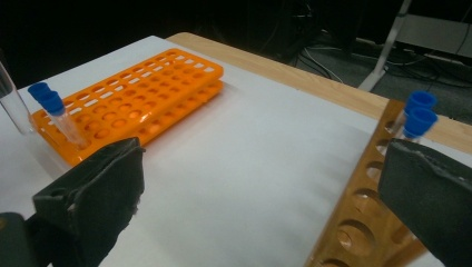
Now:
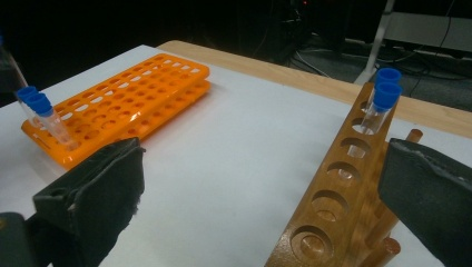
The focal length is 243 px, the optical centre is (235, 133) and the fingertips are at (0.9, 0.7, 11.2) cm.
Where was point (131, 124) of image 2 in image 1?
[143, 123]
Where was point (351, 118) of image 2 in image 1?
[376, 139]
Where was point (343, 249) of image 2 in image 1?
out of view
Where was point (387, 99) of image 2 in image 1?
[421, 127]
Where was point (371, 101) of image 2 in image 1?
[400, 124]
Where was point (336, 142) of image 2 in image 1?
[361, 165]
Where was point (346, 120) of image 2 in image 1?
[371, 141]
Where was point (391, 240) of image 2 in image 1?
out of view
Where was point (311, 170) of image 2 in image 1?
[325, 184]
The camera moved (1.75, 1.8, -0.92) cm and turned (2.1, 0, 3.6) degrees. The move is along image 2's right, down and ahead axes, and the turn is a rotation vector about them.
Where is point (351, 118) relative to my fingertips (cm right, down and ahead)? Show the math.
Same point in image 1: (376, 139)
Lens distortion: small
With the camera's turn undone = (376, 139) rotated by (-2.1, 0, -3.6) degrees = (377, 139)
Parallax in x = 377 − 351 = 26 px
Pixels from centre = 377 − 235 = 142 px
Depth = (focal length × move right − pixels from centre × move ahead) ÷ parallax = (243 × 1.75 − 142 × (-0.92)) ÷ 26 = (425.25 − (-130.64)) ÷ 26 = 555.89 ÷ 26 = 21.4 cm
Right of the camera = (x − centre x) × depth ÷ focal length = (351 − 235) × 21.4 ÷ 243 = 10.2 cm
Down from the camera = (y − centre y) × depth ÷ focal length = (118 − 133) × 21.4 ÷ 243 = -1.3 cm
From the fingertips = (right, down, depth) − fingertips = (10.2, -1.3, 21.4) − (0.9, 0.7, 11.2) = (9.3, -2.0, 10.2) cm
Would the fingertips close on that exact spot? no
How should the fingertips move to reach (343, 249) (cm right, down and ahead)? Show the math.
Same point in image 1: out of view, so can't triangulate
Depth by eye ≈ 13.5 cm
Right of the camera ≈ 6.1 cm
Down from the camera ≈ 6.6 cm
From the fingertips = (right, down, depth) − fingertips = (6.1, 6.6, 13.5) − (0.9, 0.7, 11.2) = (5.2, 5.9, 2.3) cm
Would the fingertips close on that exact spot? no
